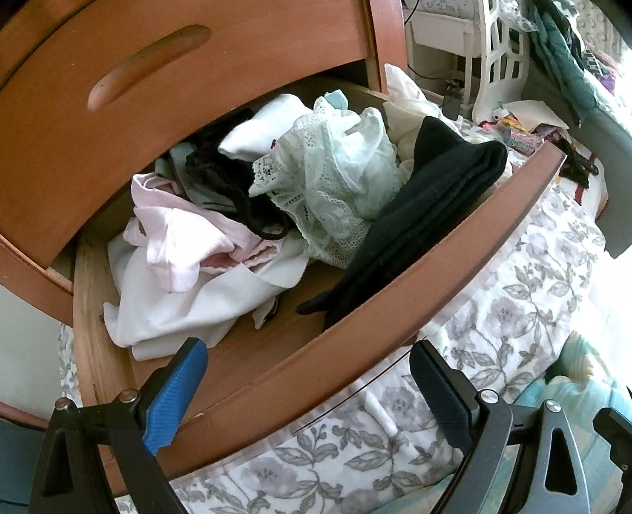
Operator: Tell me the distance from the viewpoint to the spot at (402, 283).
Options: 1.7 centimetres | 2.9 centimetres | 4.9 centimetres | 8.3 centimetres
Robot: 8.3 centimetres
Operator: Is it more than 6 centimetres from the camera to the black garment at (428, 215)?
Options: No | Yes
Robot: Yes
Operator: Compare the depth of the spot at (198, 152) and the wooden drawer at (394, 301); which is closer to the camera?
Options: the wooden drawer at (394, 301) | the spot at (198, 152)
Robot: the wooden drawer at (394, 301)
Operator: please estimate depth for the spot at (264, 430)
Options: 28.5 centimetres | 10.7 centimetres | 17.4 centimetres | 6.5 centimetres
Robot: 6.5 centimetres
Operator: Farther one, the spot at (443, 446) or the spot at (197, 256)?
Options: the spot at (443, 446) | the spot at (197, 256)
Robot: the spot at (443, 446)
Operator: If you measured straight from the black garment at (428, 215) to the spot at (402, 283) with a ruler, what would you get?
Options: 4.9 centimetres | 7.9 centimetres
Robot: 4.9 centimetres
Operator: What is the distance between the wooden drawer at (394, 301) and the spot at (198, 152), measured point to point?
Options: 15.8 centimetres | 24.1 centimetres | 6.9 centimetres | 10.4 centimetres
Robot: 15.8 centimetres
